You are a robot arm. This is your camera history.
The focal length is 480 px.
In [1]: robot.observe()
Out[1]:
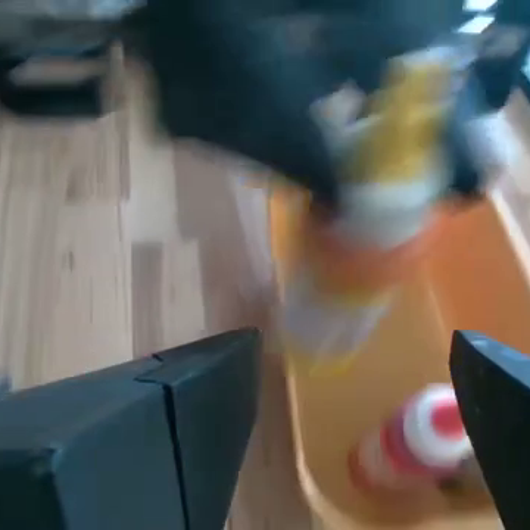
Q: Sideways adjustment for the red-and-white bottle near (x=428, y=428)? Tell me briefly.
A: Approximately 3.5 centimeters right.
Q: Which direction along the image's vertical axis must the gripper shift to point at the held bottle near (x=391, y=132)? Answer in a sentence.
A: Shift up.
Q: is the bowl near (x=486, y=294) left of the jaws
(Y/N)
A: N
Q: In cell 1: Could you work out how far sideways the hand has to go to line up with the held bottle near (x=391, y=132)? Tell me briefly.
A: Looks like 0.4 centimeters right.
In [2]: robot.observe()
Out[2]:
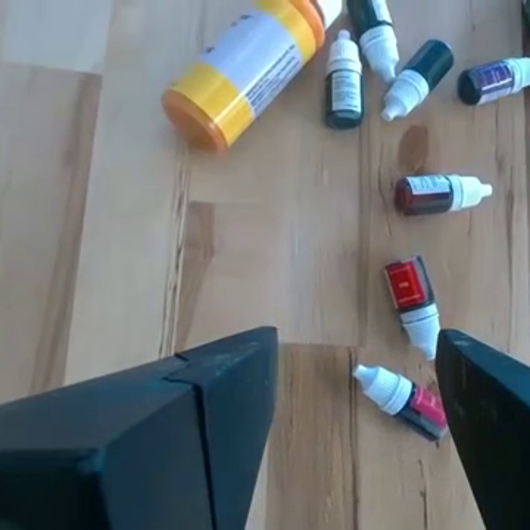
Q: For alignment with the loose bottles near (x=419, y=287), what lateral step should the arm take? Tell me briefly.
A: Roughly 3.6 centimeters right.
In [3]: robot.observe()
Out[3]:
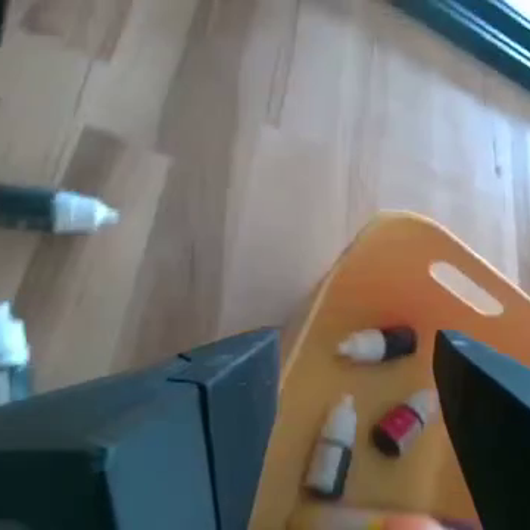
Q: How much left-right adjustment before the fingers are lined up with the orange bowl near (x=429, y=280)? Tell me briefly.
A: 4.5 centimeters right or so.
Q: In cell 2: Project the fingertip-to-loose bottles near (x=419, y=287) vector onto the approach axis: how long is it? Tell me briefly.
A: 10.6 centimeters in the pointing direction.
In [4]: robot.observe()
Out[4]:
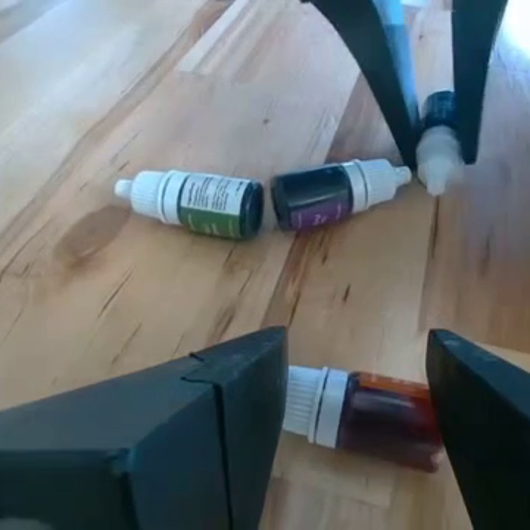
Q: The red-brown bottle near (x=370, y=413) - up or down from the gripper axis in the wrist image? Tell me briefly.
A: Down from the camera's view.
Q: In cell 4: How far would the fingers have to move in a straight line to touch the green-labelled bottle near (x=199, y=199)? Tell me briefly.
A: Something like 7.3 centimeters.
